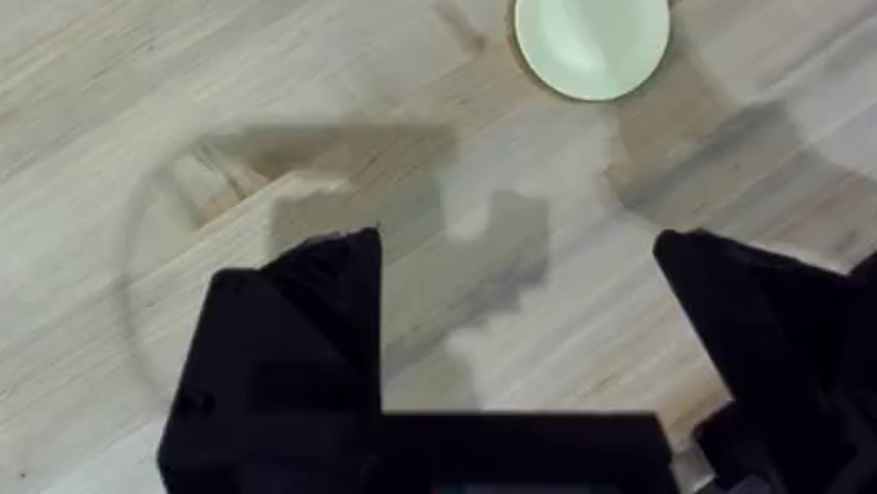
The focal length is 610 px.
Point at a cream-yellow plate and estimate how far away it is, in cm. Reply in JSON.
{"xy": [592, 0], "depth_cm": 43.4}
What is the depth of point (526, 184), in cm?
43.4
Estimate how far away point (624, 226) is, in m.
0.443
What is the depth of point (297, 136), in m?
0.415
